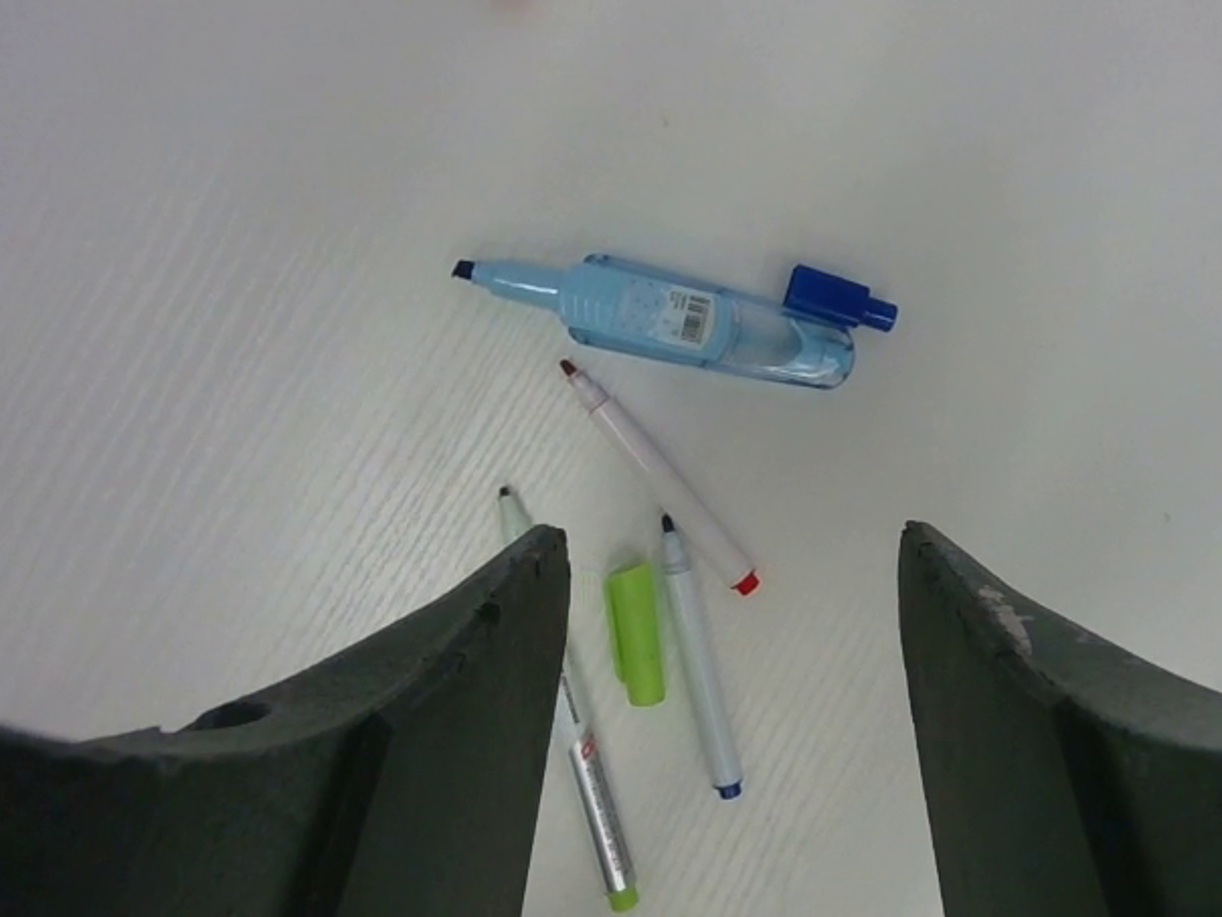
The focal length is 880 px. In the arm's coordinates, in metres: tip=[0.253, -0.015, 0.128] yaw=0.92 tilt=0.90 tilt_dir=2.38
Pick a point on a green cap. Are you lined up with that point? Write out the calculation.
Green cap: pixel (632, 636)
Going straight down, the gripper lands at: (685, 499)
Offset right in the image ~ -0.015 m
Offset up in the image ~ -0.039 m
Image right, in the arm's axes = (cos(yaw), sin(yaw)) = (cos(0.92), sin(0.92)) = (0.606, 0.796)
Image up, in the arm's axes = (-sin(yaw), cos(yaw)) = (-0.796, 0.606)
Move = offset right * image right + offset up * image up = -0.015 * (0.606, 0.796) + (-0.039) * (-0.796, 0.606) = (0.022, -0.036) m
Goal = tip + move = (0.253, -0.015) + (0.022, -0.036) = (0.275, -0.051) m
Distance to move = sqrt(0.022**2 + (-0.036)**2) = 0.042 m
Lined up (within 0.02 m)? 0.042 >= 0.02, so no
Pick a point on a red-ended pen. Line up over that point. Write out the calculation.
Red-ended pen: pixel (656, 478)
Going straight down, the gripper lands at: (685, 499)
Offset right in the image ~ -0.008 m
Offset up in the image ~ 0.007 m
Image right, in the arm's axes = (cos(yaw), sin(yaw)) = (cos(0.92), sin(0.92)) = (0.606, 0.796)
Image up, in the arm's axes = (-sin(yaw), cos(yaw)) = (-0.796, 0.606)
Move = offset right * image right + offset up * image up = -0.008 * (0.606, 0.796) + 0.007 * (-0.796, 0.606) = (-0.010, -0.002) m
Goal = tip + move = (0.253, -0.015) + (-0.010, -0.002) = (0.243, -0.017) m
Distance to move = sqrt((-0.010)**2 + (-0.002)**2) = 0.010 m
Already lined up (within 0.02 m)? 0.010 < 0.02, so yes
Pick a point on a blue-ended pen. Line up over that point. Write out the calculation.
Blue-ended pen: pixel (699, 652)
Going straight down, the gripper lands at: (685, 499)
Offset right in the image ~ 0.005 m
Offset up in the image ~ -0.046 m
Image right, in the arm's axes = (cos(yaw), sin(yaw)) = (cos(0.92), sin(0.92)) = (0.606, 0.796)
Image up, in the arm's axes = (-sin(yaw), cos(yaw)) = (-0.796, 0.606)
Move = offset right * image right + offset up * image up = 0.005 * (0.606, 0.796) + (-0.046) * (-0.796, 0.606) = (0.040, -0.024) m
Goal = tip + move = (0.253, -0.015) + (0.040, -0.024) = (0.293, -0.039) m
Distance to move = sqrt(0.040**2 + (-0.024)**2) = 0.047 m
Already lined up (within 0.02 m)? 0.047 >= 0.02, so no
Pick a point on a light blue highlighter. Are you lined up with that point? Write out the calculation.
Light blue highlighter: pixel (670, 316)
Going straight down, the gripper lands at: (685, 499)
Offset right in the image ~ -0.004 m
Offset up in the image ~ 0.053 m
Image right, in the arm's axes = (cos(yaw), sin(yaw)) = (cos(0.92), sin(0.92)) = (0.606, 0.796)
Image up, in the arm's axes = (-sin(yaw), cos(yaw)) = (-0.796, 0.606)
Move = offset right * image right + offset up * image up = -0.004 * (0.606, 0.796) + 0.053 * (-0.796, 0.606) = (-0.045, 0.029) m
Goal = tip + move = (0.253, -0.015) + (-0.045, 0.029) = (0.208, 0.014) m
Distance to move = sqrt((-0.045)**2 + 0.029**2) = 0.054 m
Lined up (within 0.02 m)? 0.054 >= 0.02, so no
